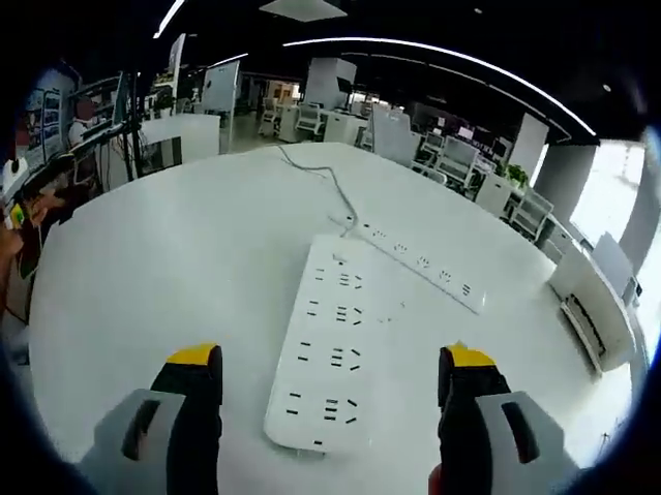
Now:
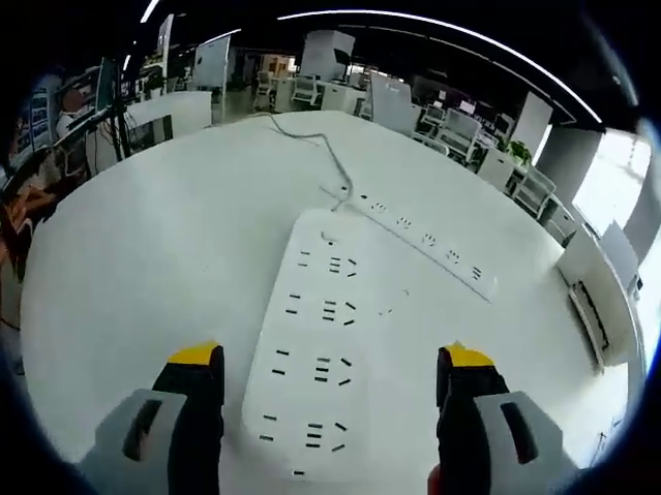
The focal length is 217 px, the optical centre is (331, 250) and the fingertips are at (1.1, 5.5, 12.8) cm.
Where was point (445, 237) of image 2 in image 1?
[438, 259]
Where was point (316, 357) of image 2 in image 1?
[332, 347]
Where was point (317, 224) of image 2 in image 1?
[329, 247]
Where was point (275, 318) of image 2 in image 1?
[299, 319]
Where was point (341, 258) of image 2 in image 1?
[350, 275]
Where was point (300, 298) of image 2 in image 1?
[318, 303]
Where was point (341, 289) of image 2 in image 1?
[350, 298]
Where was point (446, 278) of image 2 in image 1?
[438, 295]
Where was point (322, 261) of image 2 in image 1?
[334, 277]
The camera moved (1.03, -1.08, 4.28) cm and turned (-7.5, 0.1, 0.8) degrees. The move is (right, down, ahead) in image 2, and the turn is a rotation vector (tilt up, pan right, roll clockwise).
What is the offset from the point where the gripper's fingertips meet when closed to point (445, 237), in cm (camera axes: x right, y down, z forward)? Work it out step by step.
Match in image 1: (438, 259)
Lens distortion: small
Without the rotation = (438, 259) rotated by (7.5, -0.1, -0.8) degrees = (438, 229)
Disparity in y = 229 - 237 = -8 px, too small to triangulate
Depth by eye ≈ 29.5 cm
Right of the camera ≈ 17.2 cm
Down from the camera ≈ -2.0 cm
From the fingertips = (right, down, depth) - fingertips = (17.2, -2.0, 29.5) - (1.1, 5.5, 12.8) = (16.1, -7.5, 16.7) cm
If I closed now, would that point be between the fingertips? no
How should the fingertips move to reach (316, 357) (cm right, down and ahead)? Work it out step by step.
Match in image 1: (332, 347)
Lens distortion: small
Without the rotation = (332, 347) rotated by (7.5, -0.1, -0.8) degrees = (333, 315)
Disparity in y = 315 - 357 = -42 px
Pixels from centre = 315 - 250 = 65 px
Depth = (focal length × move down - pixels from centre × move ahead) / disparity = (217 × (-1.08) - 65 × 4.28) / (-42) = (-234.36 - 278.2) / (-42) = -512.56 / (-42) = 12.2 cm
Right of the camera ≈ -0.9 cm
Down from the camera ≈ 6.6 cm
From the fingertips = (right, down, depth) - fingertips = (-0.9, 6.6, 12.2) - (1.1, 5.5, 12.8) = (-2.0, 1.1, -0.6) cm
If I closed now, would that point be between the fingertips? maybe
